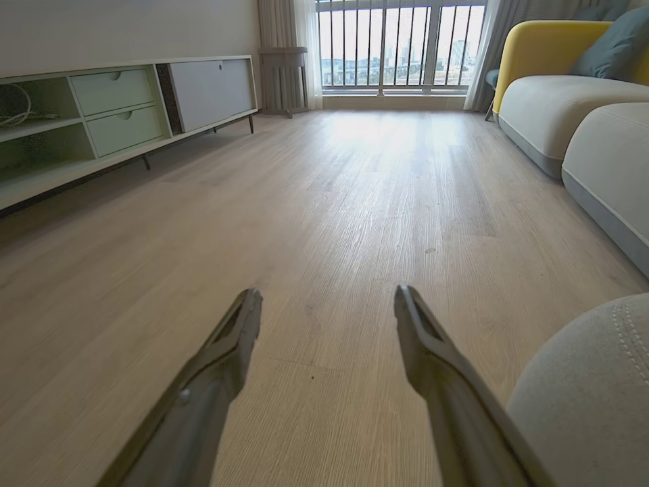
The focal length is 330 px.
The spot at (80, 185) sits 163 cm from the camera.
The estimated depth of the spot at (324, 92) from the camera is 340 cm.
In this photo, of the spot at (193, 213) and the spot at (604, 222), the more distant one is the spot at (193, 213).
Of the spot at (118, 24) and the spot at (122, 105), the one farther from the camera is the spot at (118, 24).
